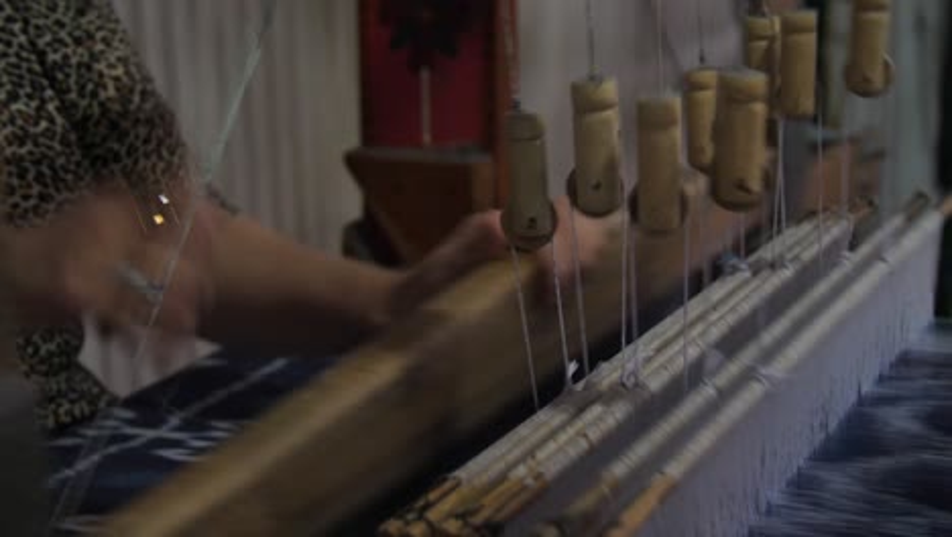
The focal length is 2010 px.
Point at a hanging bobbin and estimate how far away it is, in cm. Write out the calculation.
Pixel: (741, 139)
Endpoints: (737, 210), (743, 70)
Size in the image = √((743 − 737)² + (210 − 70)²) = 140 px
True size ≈ 10.4 cm
Distance from the camera = focal length × true size ÷ size in the image = 2010 × 10.4 ÷ 140 = 149.3 cm
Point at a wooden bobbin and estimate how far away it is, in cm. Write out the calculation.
Pixel: (597, 149)
Endpoints: (595, 80), (597, 216)
Size in the image = √((597 − 595)² + (216 − 80)²) = 136 px
True size ≈ 9.5 cm
Distance from the camera = focal length × true size ÷ size in the image = 2010 × 9.5 ÷ 136 = 140.4 cm
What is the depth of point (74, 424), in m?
1.834
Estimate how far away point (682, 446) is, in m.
1.456
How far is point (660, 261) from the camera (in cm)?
182.3
